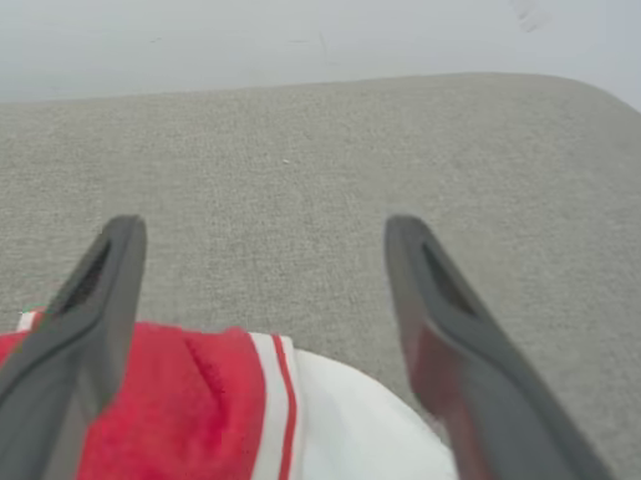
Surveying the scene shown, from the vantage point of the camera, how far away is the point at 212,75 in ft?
1.940

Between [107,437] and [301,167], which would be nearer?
[107,437]

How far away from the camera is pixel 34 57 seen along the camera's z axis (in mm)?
547

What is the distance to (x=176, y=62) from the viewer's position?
1.892ft

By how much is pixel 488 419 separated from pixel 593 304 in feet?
0.738

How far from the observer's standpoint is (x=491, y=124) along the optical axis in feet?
1.307

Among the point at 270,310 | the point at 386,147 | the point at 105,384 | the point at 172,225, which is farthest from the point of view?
the point at 386,147

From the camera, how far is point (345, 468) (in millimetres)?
204

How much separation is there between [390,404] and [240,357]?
65mm

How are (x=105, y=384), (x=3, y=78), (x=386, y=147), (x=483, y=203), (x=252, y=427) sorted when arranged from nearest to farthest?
(x=105, y=384), (x=252, y=427), (x=483, y=203), (x=386, y=147), (x=3, y=78)

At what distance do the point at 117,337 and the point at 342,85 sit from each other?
0.393 meters

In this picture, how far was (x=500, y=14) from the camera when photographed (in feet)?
1.983

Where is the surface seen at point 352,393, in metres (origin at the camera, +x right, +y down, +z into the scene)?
(0.011, 0.055, 0.227)

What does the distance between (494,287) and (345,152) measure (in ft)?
0.406

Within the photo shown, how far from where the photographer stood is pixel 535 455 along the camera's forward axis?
71mm

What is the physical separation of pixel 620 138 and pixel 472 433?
379 mm

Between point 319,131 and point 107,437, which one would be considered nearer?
point 107,437

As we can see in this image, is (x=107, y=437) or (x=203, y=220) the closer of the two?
(x=107, y=437)

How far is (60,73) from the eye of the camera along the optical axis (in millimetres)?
561

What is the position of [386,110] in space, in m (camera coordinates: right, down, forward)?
(0.044, -0.089, 0.412)

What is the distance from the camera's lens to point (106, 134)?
0.370 m

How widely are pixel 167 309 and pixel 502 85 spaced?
31.6 cm

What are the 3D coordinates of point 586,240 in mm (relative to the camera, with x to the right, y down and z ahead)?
(129, -1, 311)
